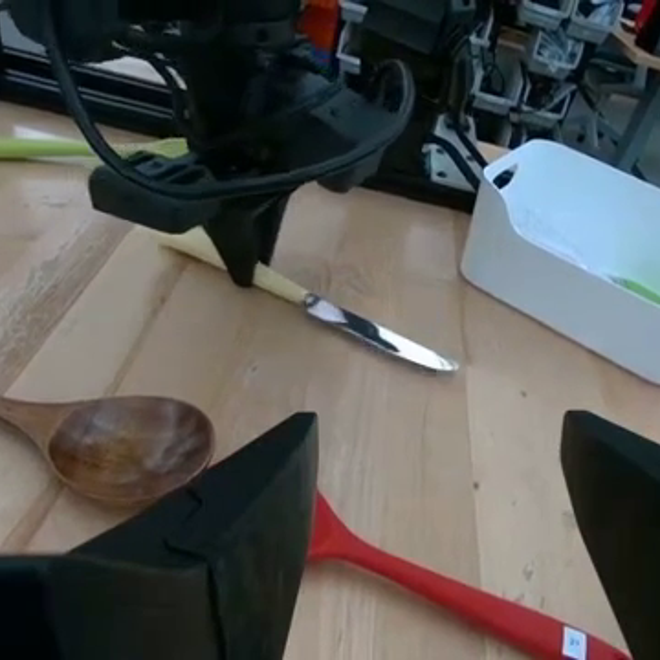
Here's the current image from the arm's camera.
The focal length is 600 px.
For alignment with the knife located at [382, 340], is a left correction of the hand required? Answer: yes
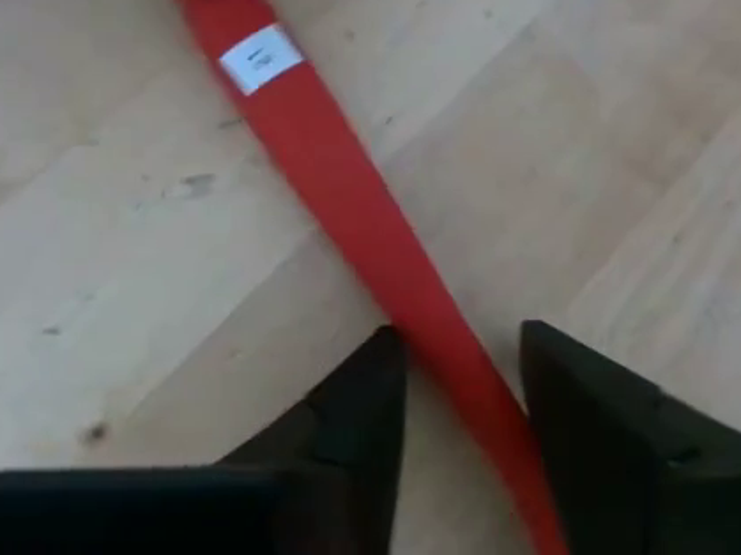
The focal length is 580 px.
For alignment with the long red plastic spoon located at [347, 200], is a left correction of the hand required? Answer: yes
